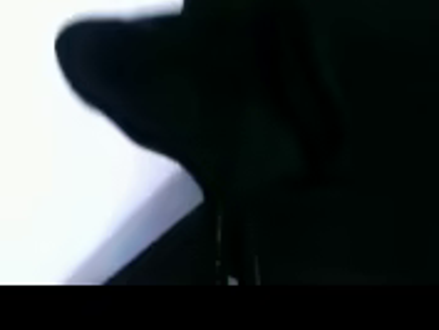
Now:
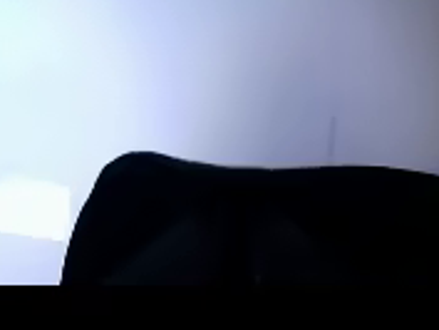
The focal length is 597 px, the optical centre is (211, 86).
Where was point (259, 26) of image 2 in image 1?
out of view
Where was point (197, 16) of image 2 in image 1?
out of view
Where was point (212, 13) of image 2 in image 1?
out of view
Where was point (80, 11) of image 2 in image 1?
out of view
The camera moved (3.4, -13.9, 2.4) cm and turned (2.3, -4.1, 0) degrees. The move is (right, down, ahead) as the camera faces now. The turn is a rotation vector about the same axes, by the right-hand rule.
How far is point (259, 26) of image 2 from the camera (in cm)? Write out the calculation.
In image 1: out of view, so can't triangulate
Estimated depth ≈ 37.0 cm
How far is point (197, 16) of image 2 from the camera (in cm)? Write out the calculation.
In image 1: out of view, so can't triangulate
Estimated depth ≈ 34.9 cm
